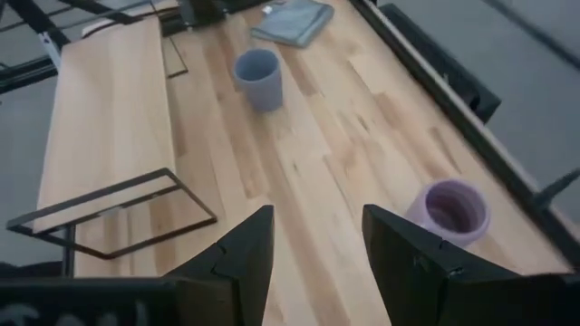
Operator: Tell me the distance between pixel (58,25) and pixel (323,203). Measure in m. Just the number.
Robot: 0.715
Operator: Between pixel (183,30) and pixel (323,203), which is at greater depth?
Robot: pixel (183,30)
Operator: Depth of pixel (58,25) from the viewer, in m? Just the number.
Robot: 0.661
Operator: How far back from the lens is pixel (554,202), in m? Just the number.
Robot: 0.428
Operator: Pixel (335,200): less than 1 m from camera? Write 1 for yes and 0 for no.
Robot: 1
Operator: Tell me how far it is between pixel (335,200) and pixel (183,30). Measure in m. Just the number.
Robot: 0.638
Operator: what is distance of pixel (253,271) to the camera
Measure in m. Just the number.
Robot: 0.072
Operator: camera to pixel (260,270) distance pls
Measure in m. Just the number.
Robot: 0.080
